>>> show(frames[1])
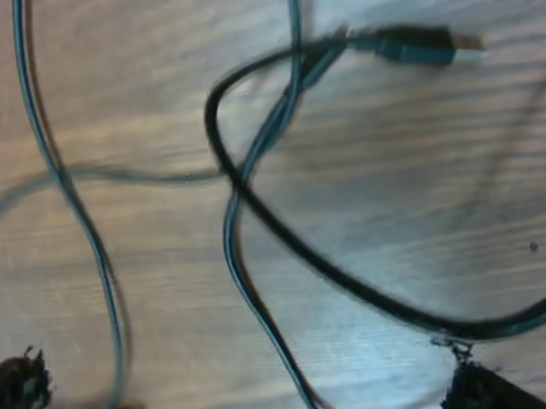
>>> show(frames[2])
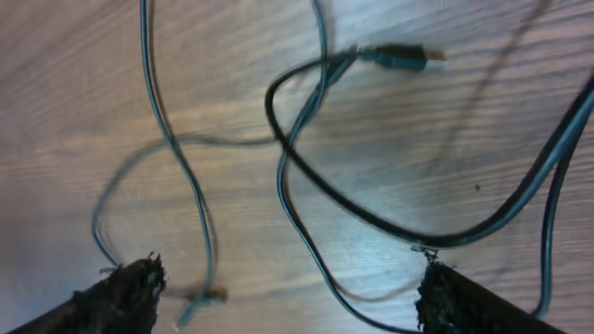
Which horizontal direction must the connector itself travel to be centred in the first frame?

left

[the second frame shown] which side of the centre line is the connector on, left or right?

right

